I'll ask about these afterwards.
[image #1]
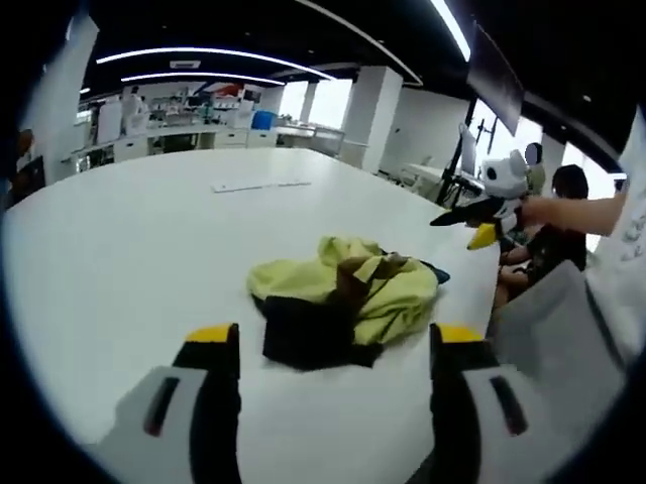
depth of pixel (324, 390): 15 cm
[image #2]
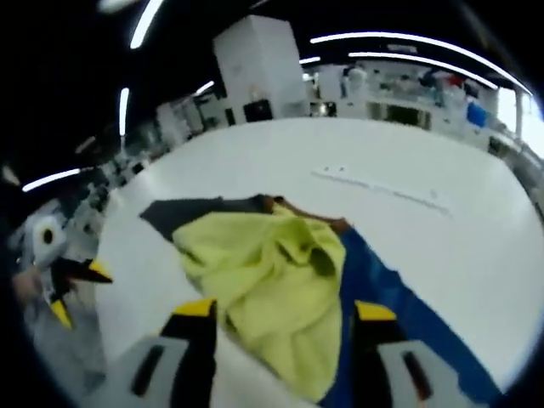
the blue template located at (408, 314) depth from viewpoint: 13 cm
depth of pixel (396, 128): 56 cm
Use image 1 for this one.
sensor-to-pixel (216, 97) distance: 455 cm
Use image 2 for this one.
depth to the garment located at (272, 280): 17 cm
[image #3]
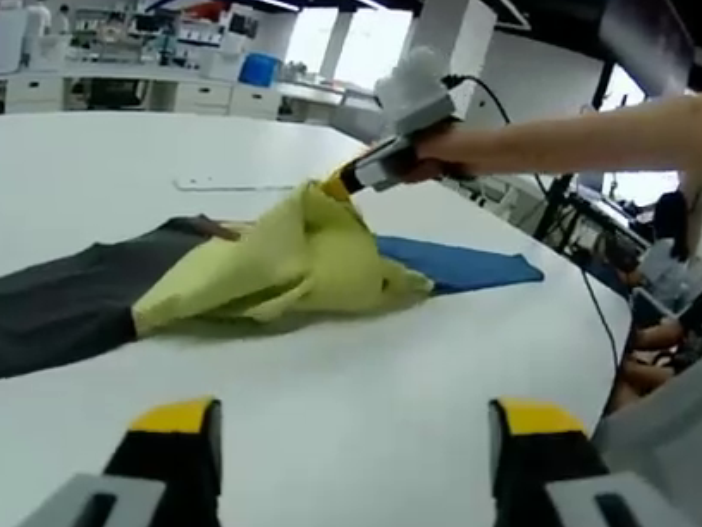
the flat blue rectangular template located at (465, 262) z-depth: 55 cm
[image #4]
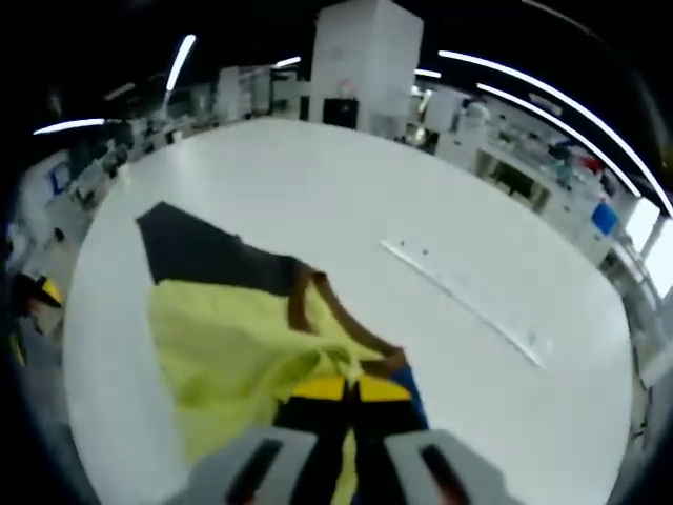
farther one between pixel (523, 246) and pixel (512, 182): pixel (512, 182)
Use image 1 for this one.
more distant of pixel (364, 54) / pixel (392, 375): pixel (364, 54)
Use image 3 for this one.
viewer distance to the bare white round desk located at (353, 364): 30 cm
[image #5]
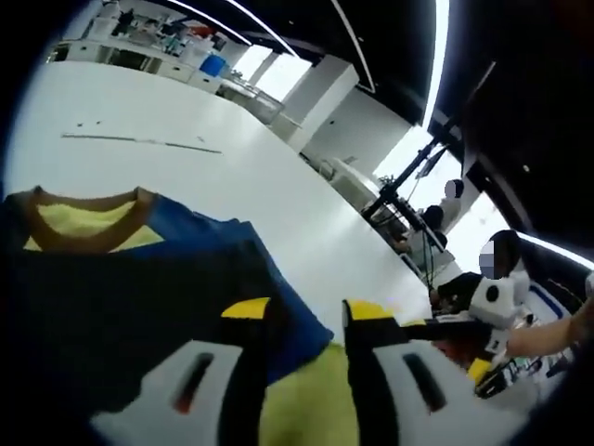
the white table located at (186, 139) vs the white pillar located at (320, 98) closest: the white table
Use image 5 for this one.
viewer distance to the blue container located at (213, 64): 159 cm
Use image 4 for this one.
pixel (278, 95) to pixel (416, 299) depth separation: 388 cm
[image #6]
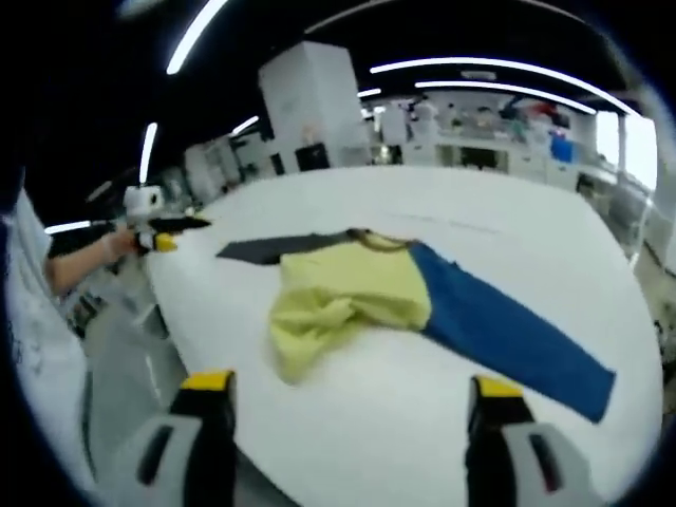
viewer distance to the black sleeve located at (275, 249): 54 cm
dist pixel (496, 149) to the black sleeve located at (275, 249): 239 cm
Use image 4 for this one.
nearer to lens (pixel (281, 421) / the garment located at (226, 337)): pixel (281, 421)
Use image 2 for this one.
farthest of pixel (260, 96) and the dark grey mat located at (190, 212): pixel (260, 96)
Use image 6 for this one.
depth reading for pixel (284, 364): 24 cm
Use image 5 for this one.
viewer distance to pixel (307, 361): 13 cm
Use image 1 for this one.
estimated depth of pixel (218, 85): 469 cm
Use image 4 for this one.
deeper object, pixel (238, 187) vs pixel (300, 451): pixel (238, 187)
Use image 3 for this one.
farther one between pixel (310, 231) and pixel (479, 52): pixel (479, 52)
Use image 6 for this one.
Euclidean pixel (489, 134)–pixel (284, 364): 418 cm
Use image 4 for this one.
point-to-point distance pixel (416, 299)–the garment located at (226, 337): 21 cm
